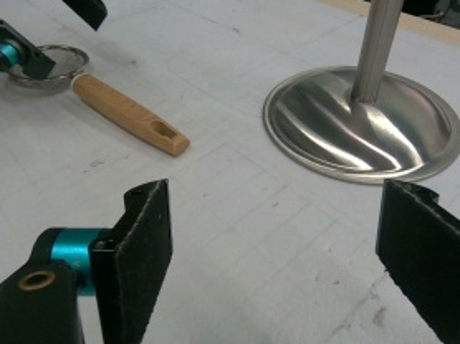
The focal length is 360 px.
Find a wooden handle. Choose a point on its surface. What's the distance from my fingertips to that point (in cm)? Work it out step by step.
Where the fingertips would meet: at (266, 212), depth ~ 11.2 cm
Wooden handle: at (110, 103), depth ~ 27.2 cm
Forward = object depth - fingertip depth = 27.2 - 11.2 = 16.0 cm
Right of the fingertips ~ -10.5 cm
Down from the fingertips ~ -7.3 cm
Total distance = sqrt(forward**2 + right**2 + down**2) = sqrt(16.0**2 + (-10.5)**2 + (-7.3)**2) = 20.5 cm
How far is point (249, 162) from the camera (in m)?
0.246
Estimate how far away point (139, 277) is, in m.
0.079
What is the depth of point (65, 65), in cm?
34.2
